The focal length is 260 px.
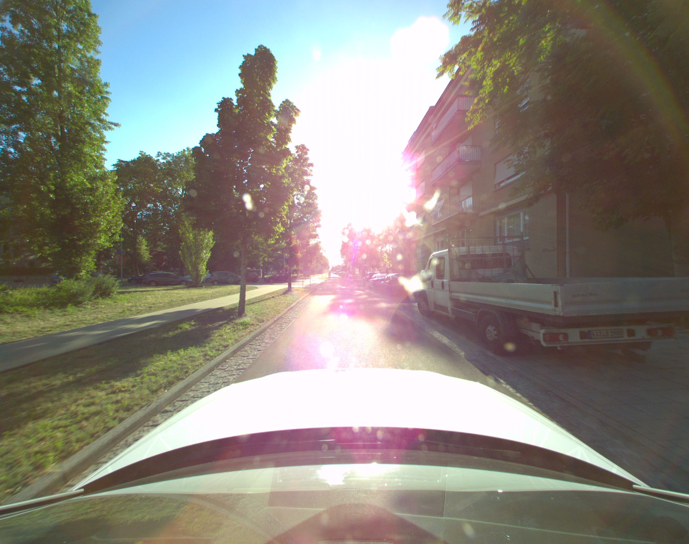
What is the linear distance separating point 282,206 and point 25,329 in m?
6.88

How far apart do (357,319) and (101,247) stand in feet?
61.0

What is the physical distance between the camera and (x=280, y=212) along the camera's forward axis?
777 centimetres

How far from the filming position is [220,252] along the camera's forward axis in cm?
3995

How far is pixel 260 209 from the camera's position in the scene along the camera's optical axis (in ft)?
23.0

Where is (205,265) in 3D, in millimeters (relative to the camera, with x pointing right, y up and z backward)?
(-11324, 369, -20244)

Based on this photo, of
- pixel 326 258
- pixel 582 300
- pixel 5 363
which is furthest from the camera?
pixel 326 258

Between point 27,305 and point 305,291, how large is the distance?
12834 mm

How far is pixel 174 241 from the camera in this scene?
120ft

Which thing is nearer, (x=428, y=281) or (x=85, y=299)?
(x=428, y=281)

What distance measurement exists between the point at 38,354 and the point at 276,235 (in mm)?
5496

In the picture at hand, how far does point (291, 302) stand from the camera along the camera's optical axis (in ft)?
39.5

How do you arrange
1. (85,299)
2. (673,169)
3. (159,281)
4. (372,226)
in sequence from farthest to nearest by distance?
(372,226) → (159,281) → (85,299) → (673,169)

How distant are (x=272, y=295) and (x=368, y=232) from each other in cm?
4176

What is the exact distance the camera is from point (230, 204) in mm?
6693

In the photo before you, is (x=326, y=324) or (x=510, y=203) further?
(x=510, y=203)

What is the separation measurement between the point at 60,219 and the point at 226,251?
23.9 meters

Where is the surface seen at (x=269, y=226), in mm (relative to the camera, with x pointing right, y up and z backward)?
(-2273, 1246, -7335)

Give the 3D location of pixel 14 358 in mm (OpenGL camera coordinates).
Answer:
(-5492, -1434, -4230)

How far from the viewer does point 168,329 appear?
6.55 m

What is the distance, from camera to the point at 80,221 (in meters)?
15.4

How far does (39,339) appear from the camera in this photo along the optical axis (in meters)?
5.33

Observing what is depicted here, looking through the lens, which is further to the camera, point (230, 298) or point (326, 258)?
point (326, 258)
